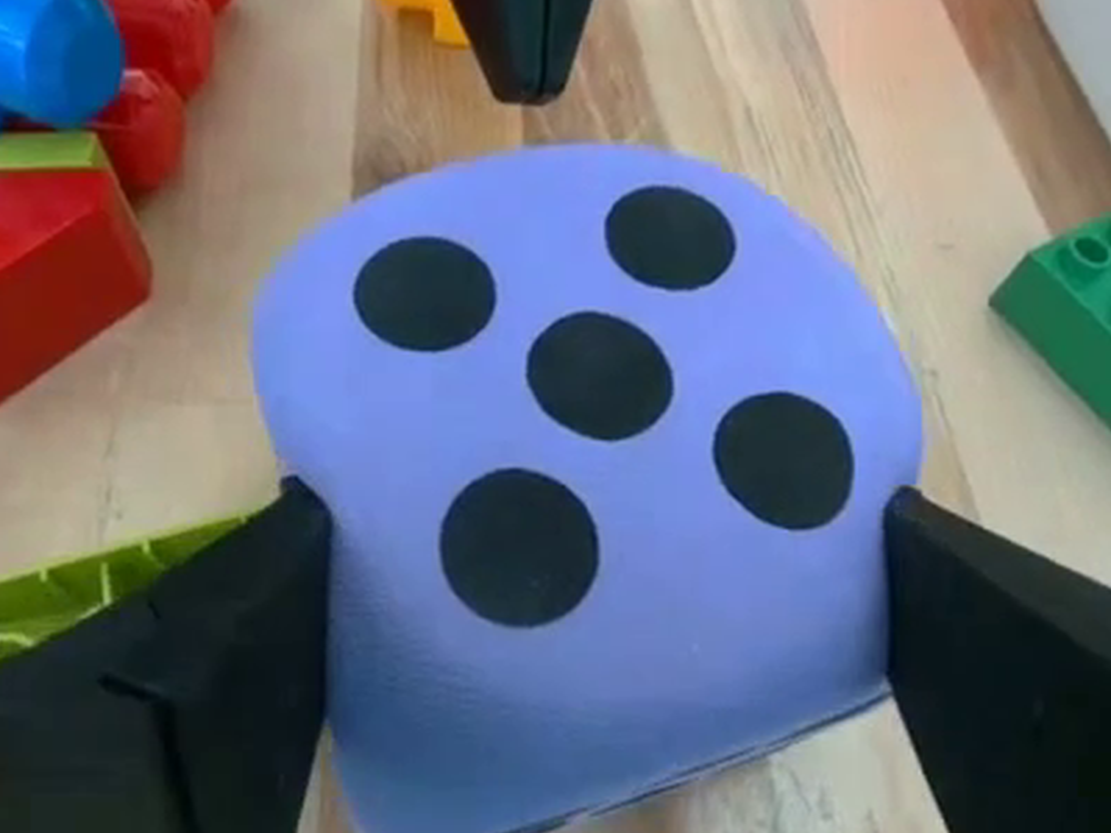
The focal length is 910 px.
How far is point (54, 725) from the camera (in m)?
0.051
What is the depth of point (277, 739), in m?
0.083
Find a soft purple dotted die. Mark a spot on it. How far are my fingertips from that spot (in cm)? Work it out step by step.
Where the fingertips would meet: at (610, 519), depth ≈ 10.9 cm
Soft purple dotted die: at (591, 461), depth ≈ 9.8 cm
Ahead = object depth - fingertip depth = 9.8 - 10.9 = -1.1 cm
Right of the fingertips ≈ -0.3 cm
Down from the fingertips ≈ -0.8 cm
Distance = sqrt(ahead^2 + right^2 + down^2) = sqrt((-1.1)^2 + (-0.3)^2 + (-0.8)^2) = 1.4 cm
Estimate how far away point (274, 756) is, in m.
0.082
